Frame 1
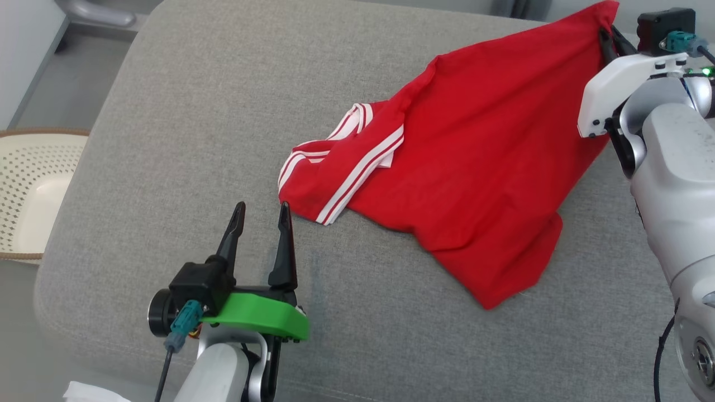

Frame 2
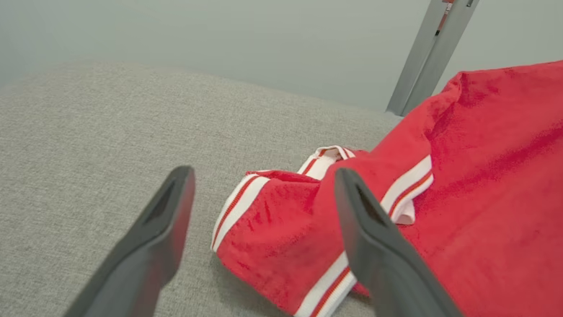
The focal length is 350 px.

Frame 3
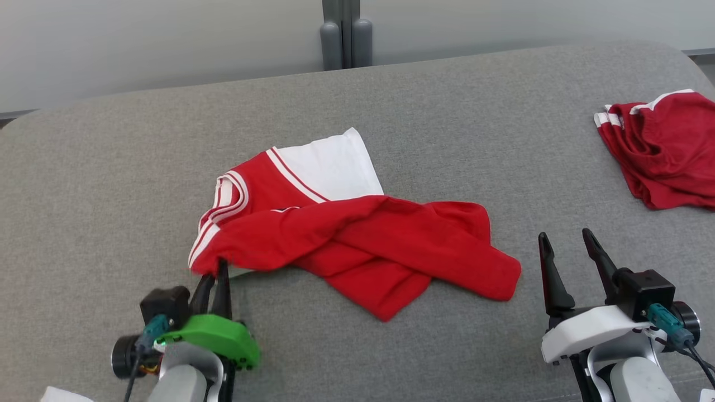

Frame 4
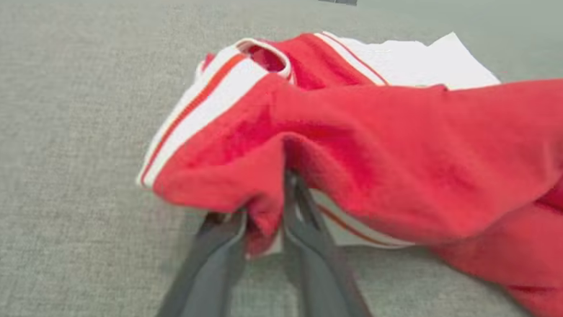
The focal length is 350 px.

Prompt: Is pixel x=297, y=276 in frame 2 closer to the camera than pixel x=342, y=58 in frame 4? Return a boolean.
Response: True

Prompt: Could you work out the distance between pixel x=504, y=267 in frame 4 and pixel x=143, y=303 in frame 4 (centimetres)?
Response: 14.4 centimetres

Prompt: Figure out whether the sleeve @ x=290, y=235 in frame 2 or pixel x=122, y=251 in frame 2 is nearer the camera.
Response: Pixel x=122, y=251 in frame 2

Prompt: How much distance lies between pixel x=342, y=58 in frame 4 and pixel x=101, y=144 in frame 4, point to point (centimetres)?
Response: 15.8 centimetres

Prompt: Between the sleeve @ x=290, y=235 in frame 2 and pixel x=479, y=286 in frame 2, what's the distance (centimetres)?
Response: 11.3 centimetres

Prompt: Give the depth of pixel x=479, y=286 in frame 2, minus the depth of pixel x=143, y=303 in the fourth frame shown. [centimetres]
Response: 7.9 centimetres

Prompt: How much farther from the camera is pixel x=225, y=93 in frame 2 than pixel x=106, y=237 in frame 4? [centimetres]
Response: 26.2 centimetres

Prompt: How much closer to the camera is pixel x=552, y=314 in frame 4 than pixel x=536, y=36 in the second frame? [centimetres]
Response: 50.5 centimetres

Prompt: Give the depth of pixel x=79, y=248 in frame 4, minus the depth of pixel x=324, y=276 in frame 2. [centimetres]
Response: -5.4 centimetres

